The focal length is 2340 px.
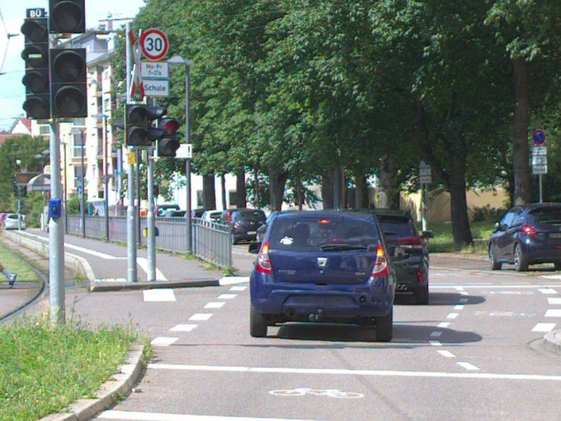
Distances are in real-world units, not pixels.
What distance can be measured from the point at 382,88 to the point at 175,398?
49786mm

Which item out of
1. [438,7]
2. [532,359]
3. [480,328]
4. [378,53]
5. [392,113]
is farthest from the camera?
[392,113]

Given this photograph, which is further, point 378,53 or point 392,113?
point 392,113

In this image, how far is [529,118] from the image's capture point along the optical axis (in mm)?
66057

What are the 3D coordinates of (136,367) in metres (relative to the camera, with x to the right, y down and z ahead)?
(-1.21, 1.30, 19.65)

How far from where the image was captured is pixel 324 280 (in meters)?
27.2

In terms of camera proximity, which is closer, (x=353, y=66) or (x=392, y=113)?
(x=353, y=66)

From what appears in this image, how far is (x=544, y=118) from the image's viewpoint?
2595 inches

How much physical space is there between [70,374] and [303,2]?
51697 mm

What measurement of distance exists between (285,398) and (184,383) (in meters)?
1.49

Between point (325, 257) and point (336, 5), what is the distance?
105 ft

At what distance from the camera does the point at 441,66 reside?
64561mm

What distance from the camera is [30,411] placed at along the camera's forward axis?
596 inches

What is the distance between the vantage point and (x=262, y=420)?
648 inches

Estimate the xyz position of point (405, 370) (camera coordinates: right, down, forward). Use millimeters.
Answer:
(1173, 1484, 21955)

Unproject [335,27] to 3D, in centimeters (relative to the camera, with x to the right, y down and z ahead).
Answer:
(137, -451, 5829)

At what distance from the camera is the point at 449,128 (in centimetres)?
7586

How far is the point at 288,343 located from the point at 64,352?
5157mm

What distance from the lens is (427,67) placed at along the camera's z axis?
67.4 metres

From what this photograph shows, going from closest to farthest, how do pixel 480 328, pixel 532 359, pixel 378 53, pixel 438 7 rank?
pixel 532 359, pixel 480 328, pixel 438 7, pixel 378 53

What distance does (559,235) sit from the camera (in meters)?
49.4

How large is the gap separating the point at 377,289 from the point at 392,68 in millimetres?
39600

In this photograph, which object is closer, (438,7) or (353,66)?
(438,7)
